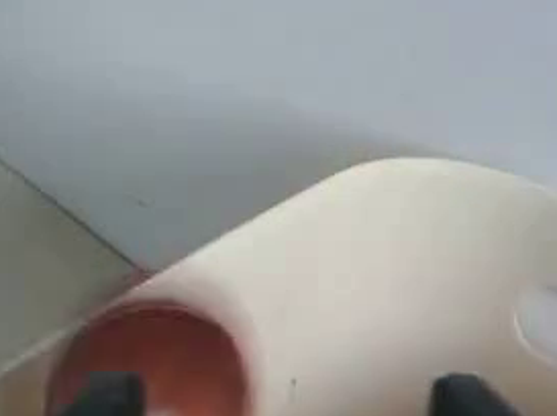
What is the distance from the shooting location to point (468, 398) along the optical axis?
109 mm

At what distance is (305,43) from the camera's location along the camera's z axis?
1.080 ft

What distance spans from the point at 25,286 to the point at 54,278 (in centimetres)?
1.2

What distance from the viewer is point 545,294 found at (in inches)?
11.82

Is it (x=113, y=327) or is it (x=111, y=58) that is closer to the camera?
(x=113, y=327)

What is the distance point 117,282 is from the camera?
435mm

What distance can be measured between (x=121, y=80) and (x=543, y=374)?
20.0 cm

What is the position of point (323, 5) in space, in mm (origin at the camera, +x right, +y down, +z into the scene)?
(14, -65, 317)

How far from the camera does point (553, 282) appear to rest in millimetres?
294

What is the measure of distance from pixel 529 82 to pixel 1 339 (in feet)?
0.770

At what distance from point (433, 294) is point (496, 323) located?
0.021 m

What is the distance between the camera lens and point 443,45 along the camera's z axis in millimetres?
294

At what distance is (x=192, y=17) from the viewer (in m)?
0.360

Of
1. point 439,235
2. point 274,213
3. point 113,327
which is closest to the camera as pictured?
point 113,327

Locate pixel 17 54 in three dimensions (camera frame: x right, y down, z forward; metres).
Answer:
(-0.116, -0.068, 0.444)

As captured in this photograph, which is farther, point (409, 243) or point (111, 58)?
point (111, 58)

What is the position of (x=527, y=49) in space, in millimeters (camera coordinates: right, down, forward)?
(69, -44, 276)

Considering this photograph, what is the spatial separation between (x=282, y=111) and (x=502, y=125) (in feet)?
0.284

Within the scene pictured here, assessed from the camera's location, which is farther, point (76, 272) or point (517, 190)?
point (76, 272)

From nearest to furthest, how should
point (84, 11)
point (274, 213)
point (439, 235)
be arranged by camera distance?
point (274, 213) → point (439, 235) → point (84, 11)

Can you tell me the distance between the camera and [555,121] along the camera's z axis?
28.0 centimetres

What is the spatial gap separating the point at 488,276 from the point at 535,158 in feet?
0.131

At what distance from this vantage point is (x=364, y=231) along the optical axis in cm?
29.2
